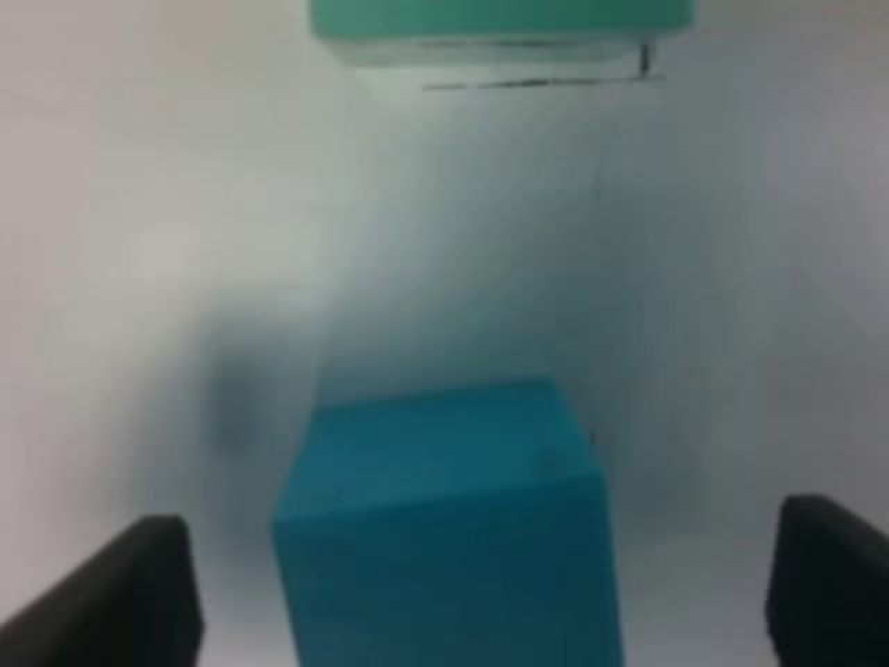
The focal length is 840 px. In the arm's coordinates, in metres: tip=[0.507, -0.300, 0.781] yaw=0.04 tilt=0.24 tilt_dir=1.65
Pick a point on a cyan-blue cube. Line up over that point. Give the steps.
Cyan-blue cube: at (445, 528)
Spot straight below the gripper: (464, 545)
Gap right in the image ~ -0.004 m
Gap up in the image ~ 0.009 m
Image right, in the arm's axes = (cos(yaw), sin(yaw)) = (cos(0.04), sin(0.04)) = (0.999, 0.040)
Image up, in the arm's axes = (-sin(yaw), cos(yaw)) = (-0.040, 0.999)
Move = gap right * image right + gap up * image up = -0.004 * (0.999, 0.040) + 0.009 * (-0.040, 0.999) = (-0.004, 0.009) m
New position = tip + move = (0.507, -0.300) + (-0.004, 0.009) = (0.503, -0.291) m
Distance to move = sqrt((-0.004)**2 + 0.009**2) = 0.010 m
Lined up before moving (within 0.02 m)? 0.010 < 0.02, so yes
